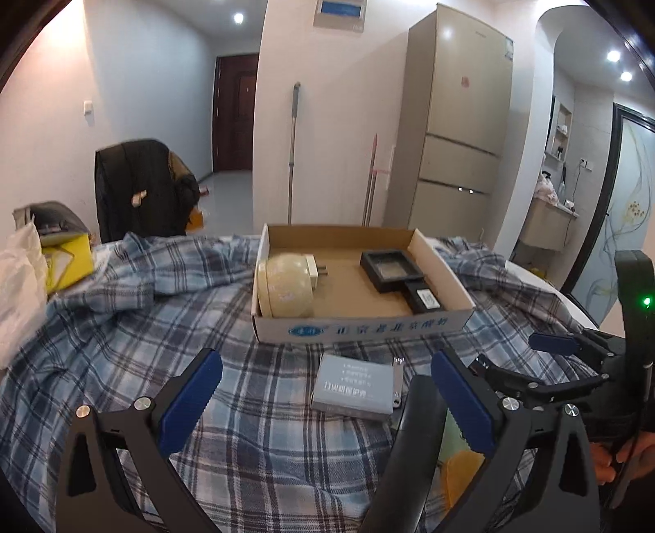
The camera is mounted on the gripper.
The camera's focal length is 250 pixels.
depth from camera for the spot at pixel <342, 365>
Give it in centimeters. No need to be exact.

Around 20cm.

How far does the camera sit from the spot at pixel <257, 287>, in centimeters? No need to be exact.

The depth is 21cm.

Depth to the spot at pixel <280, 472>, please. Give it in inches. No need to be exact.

I'd say 5in.

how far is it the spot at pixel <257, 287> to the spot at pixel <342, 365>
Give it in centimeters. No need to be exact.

About 10cm apart.

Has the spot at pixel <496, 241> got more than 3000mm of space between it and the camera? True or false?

false

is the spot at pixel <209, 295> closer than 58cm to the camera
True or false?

true

